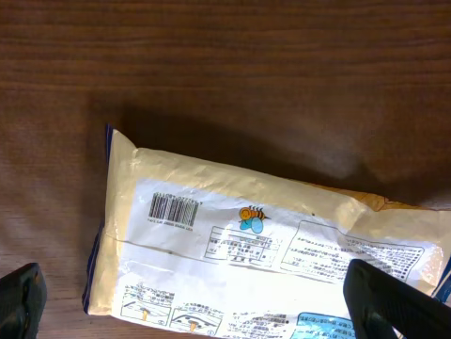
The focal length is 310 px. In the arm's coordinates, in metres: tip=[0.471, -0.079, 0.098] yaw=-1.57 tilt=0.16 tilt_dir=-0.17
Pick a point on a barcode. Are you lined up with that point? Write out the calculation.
Barcode: at (174, 208)
Where the gripper would land: (192, 194)
Offset right in the picture: about -0.010 m
Offset up in the picture: about -0.008 m
Picture right, in the arm's axes = (cos(yaw), sin(yaw)) = (cos(-1.57), sin(-1.57)) = (0.001, -1.000)
Picture up, in the arm's axes = (-sin(yaw), cos(yaw)) = (1.000, 0.001)
Move = offset right * picture right + offset up * picture up = -0.010 * (0.001, -1.000) + (-0.008) * (1.000, 0.001) = (-0.008, 0.010) m
Goal = tip + move = (0.471, -0.079) + (-0.008, 0.010) = (0.463, -0.069) m
Length of the move = sqrt((-0.008)^2 + 0.010^2) = 0.013 m
Lined up (within 0.02 m)? 0.013 < 0.02, so yes
